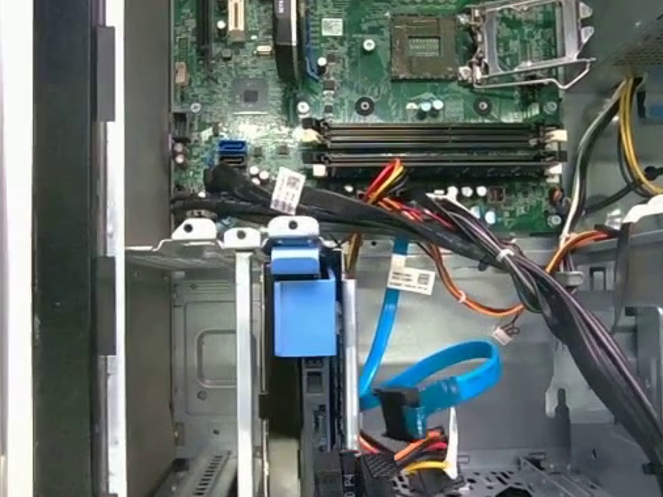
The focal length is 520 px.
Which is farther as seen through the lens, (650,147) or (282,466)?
(650,147)

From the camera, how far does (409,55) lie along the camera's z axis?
0.335 meters

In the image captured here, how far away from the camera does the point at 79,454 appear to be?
0.155 m

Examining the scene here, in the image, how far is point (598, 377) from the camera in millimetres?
217

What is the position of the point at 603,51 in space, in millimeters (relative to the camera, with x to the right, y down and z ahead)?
(155, -112, 305)

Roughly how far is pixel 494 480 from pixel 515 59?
0.261m

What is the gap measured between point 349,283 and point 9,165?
269mm

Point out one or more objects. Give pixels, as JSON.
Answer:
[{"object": "disk wire", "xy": [345, 475]}]

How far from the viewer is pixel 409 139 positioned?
0.322m

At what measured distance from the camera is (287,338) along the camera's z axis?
17.8 centimetres

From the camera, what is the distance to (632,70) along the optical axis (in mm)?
319

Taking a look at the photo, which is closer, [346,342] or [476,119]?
[346,342]

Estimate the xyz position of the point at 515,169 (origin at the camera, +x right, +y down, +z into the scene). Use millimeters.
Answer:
(109, -46, 313)

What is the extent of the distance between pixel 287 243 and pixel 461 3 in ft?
0.789

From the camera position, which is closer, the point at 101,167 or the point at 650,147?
the point at 101,167

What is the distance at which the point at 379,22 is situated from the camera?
13.28 inches

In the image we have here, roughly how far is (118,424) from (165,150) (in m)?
0.186

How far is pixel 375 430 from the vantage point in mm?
330
